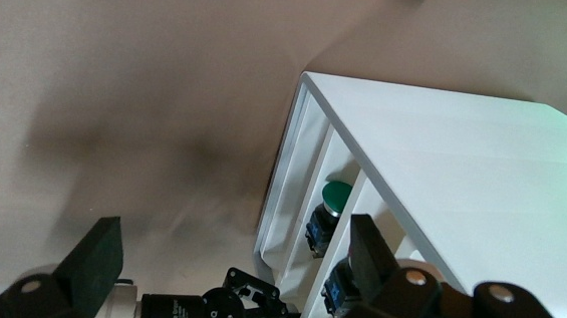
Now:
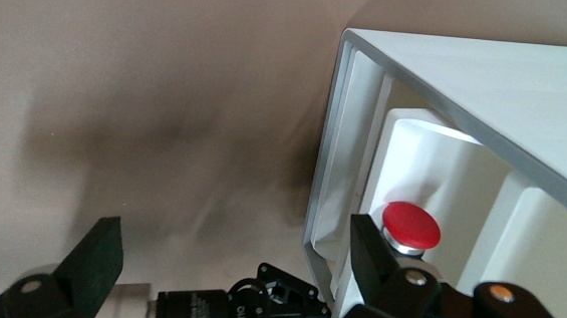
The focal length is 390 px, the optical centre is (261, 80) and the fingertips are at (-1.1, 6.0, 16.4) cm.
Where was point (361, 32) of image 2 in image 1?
[316, 77]
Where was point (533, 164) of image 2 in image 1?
[418, 234]
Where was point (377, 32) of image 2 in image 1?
[330, 77]
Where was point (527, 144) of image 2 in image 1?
[418, 215]
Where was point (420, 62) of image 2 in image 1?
[358, 117]
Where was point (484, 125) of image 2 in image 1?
[391, 193]
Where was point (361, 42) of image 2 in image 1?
[314, 88]
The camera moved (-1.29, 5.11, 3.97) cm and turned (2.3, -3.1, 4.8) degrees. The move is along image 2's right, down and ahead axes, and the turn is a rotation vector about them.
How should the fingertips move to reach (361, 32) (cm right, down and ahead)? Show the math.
Same point in image 1: (316, 77)
Lens distortion: small
Corrected for the turn = (316, 77) rotated by (-2.3, 3.1, -4.8) degrees = (338, 87)
Disparity in y = 87 - 32 = 55 px
Pixels from centre = 87 - 80 = 7 px
Depth = (focal length * move down - pixels from centre * move ahead) / disparity = (390 * 5.11 - 7 * 3.97) / 55 = (1992.9 - 27.79) / 55 = 1965.11 / 55 = 35.7 cm
Right of the camera = (x - centre x) * depth / focal length = (361 - 261) * 35.7 / 390 = 9.2 cm
Down from the camera = (y - centre y) * depth / focal length = (32 - 80) * 35.7 / 390 = -4.4 cm
From the fingertips = (right, down, depth) - fingertips = (9.2, -4.4, 35.7) - (-1.1, 6.0, 16.4) = (10.3, -10.4, 19.3) cm
Between the fingers? no
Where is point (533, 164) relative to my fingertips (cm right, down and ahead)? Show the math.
Same point in image 1: (418, 234)
Lens distortion: small
Corrected for the turn = (418, 234) rotated by (-2.3, 3.1, -4.8) degrees = (460, 241)
Disparity in y = 241 - 164 = 77 px
Pixels from centre = 241 - 80 = 161 px
Depth = (focal length * move down - pixels from centre * move ahead) / disparity = (390 * 5.11 - 161 * 3.97) / 77 = (1992.9 - 639.17) / 77 = 1353.73 / 77 = 17.6 cm
Right of the camera ≈ 12.5 cm
Down from the camera ≈ 3.8 cm
From the fingertips = (right, down, depth) - fingertips = (12.5, 3.8, 17.6) - (-1.1, 6.0, 16.4) = (13.6, -2.2, 1.2) cm
Between the fingers? no
